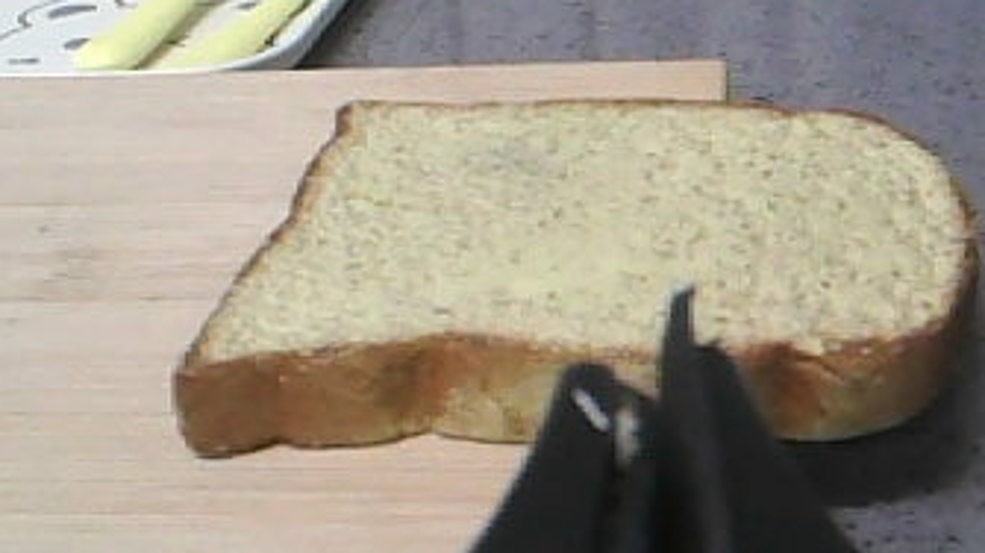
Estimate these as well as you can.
Compute the distance from the fingertips to the bread. roughly 0.164 m
